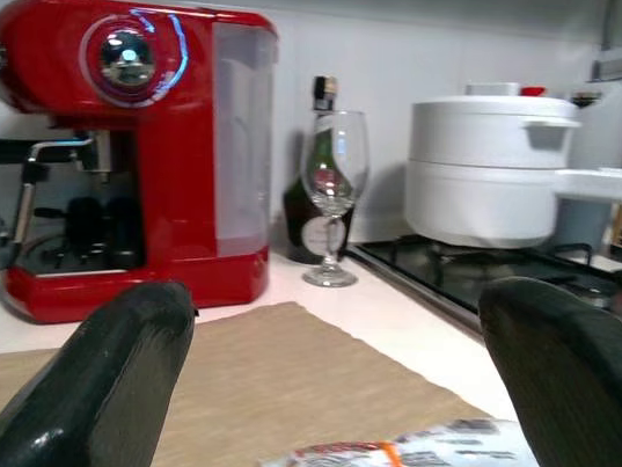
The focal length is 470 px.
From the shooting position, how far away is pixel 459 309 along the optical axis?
1.476ft

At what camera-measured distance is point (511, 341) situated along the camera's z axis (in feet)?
0.291

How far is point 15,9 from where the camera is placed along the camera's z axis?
361mm

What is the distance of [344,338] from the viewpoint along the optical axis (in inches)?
15.91

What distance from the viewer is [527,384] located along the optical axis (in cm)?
8.3

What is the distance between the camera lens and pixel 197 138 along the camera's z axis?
1.387 ft

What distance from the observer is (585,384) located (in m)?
0.068

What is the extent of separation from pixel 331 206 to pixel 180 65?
0.751ft

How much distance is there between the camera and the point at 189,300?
0.311ft

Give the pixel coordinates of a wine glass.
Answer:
[334,194]

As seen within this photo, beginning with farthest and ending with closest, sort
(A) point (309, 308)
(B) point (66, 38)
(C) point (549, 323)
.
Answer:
(A) point (309, 308), (B) point (66, 38), (C) point (549, 323)

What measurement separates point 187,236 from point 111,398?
1.281 ft

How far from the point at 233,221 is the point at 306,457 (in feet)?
0.923

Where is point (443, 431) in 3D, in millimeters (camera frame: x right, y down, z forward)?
(69, 104, 245)

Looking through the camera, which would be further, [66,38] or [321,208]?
[321,208]

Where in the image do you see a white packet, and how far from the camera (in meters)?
(405, 465), 0.222 meters

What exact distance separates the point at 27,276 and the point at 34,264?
30 millimetres

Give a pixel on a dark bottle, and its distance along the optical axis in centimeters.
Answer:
(312,205), 57.3 centimeters

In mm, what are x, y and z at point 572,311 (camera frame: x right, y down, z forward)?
(43, 13, 78)

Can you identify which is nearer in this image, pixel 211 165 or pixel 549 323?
pixel 549 323
